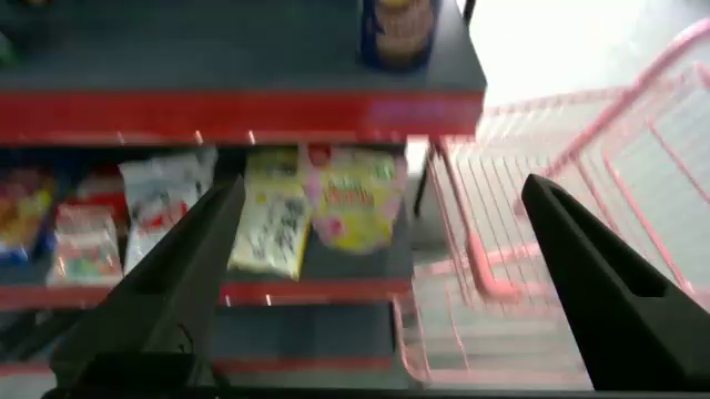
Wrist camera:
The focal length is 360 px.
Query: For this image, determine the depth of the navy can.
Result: Approx. 265 millimeters.
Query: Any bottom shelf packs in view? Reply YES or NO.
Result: YES.
